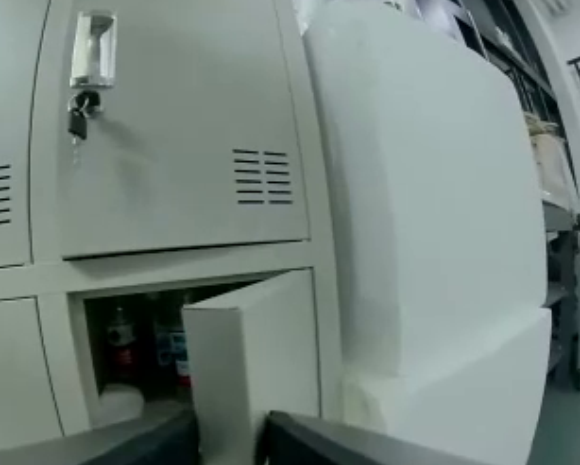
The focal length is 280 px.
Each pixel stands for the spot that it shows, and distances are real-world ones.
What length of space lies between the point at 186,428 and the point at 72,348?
20.5 cm

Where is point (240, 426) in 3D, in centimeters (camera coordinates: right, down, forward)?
(-1.6, 7.1, 8.9)

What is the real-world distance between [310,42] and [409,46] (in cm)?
13.8

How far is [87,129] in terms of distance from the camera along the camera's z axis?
8.77 inches

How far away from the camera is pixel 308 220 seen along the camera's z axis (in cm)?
33.3

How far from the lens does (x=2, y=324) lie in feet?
0.568

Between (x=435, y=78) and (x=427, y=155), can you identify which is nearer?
(x=427, y=155)

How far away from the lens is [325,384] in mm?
317

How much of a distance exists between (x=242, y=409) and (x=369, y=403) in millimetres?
259

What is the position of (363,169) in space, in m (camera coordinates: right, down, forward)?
(0.088, -0.076, 0.346)

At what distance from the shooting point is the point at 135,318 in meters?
0.490

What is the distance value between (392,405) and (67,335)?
0.350 metres

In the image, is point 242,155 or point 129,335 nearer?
point 242,155

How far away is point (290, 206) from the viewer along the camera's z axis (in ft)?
1.057

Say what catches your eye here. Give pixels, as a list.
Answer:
- locker door [248,348]

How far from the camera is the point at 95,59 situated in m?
0.232

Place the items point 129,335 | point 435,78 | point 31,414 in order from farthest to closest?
point 129,335, point 435,78, point 31,414

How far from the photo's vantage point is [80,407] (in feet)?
0.639
